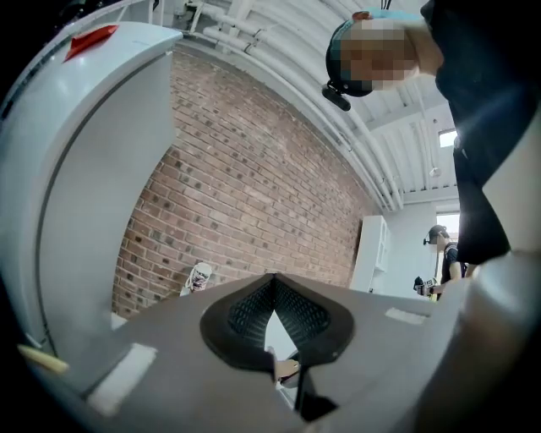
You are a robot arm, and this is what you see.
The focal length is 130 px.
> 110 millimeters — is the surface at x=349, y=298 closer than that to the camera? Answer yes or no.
yes
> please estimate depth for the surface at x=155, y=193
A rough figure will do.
535 millimeters
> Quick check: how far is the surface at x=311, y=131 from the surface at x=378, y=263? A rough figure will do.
1706 millimeters
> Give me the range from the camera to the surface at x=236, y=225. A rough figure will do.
754 millimeters
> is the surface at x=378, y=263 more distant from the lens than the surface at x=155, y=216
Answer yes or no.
yes
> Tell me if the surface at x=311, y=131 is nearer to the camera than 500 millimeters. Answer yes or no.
no
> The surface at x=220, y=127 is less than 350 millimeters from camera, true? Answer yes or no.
no
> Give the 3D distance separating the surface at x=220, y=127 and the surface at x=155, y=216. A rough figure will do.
672 millimeters
